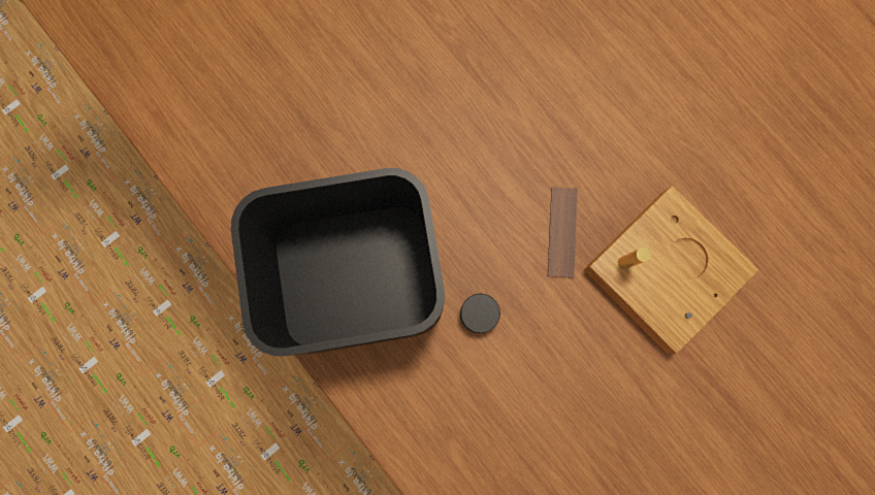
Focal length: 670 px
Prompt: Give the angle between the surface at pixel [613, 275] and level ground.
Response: about 0°

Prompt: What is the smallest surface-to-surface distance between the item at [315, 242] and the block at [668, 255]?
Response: about 0.14 m

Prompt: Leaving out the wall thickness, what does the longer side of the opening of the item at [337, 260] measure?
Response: about 0.15 m

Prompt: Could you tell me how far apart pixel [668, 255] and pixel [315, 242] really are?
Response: about 0.34 m

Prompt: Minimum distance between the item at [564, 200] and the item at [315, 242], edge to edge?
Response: about 0.11 m

